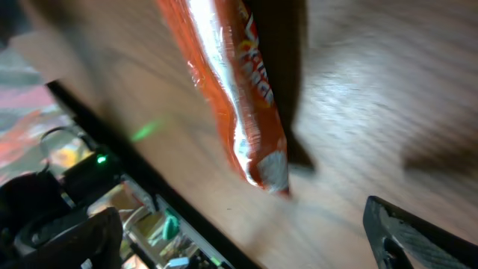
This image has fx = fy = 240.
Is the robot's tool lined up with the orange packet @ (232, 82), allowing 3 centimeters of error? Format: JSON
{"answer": false}
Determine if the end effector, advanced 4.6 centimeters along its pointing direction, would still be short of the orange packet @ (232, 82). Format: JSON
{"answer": false}
